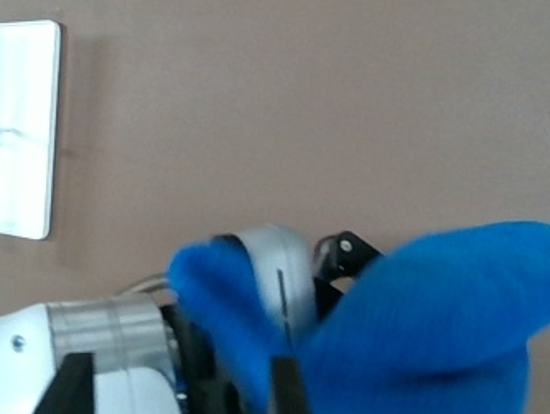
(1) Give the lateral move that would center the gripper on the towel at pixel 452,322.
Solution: Right 92 mm.
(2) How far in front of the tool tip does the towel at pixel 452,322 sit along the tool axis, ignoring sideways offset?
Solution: Roughly 61 mm.
